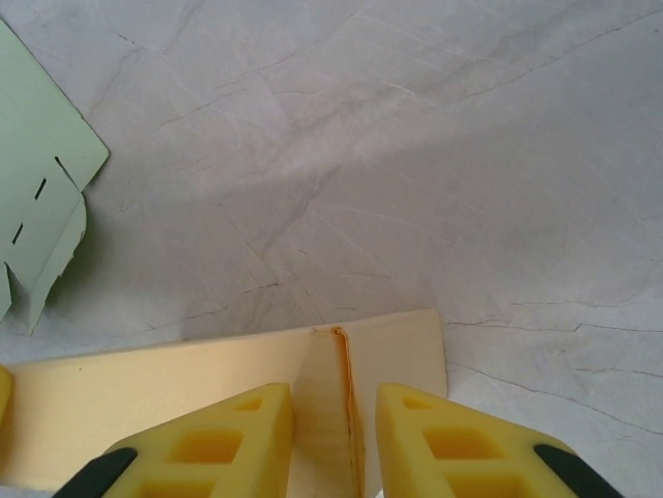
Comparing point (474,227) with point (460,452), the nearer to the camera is point (460,452).
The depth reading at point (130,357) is 4.7 inches.
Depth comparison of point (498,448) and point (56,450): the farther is point (56,450).
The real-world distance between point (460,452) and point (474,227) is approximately 4.7 inches.
